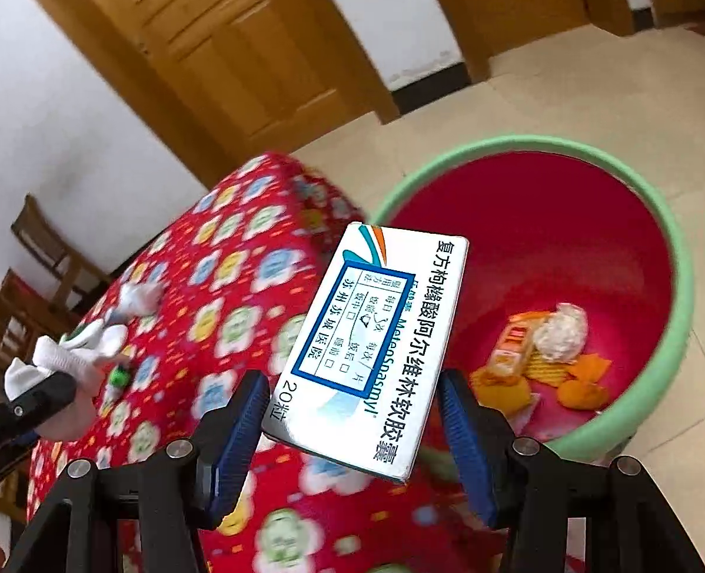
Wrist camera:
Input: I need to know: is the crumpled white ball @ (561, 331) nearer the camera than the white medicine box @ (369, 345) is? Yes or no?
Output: No
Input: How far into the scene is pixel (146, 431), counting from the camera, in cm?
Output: About 23.2 centimetres
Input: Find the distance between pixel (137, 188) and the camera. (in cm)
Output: About 159.5 centimetres
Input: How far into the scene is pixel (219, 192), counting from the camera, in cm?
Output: About 41.9 centimetres
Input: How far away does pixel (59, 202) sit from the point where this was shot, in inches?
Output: About 60.6 inches
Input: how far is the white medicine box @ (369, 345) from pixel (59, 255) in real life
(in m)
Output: About 2.449 metres
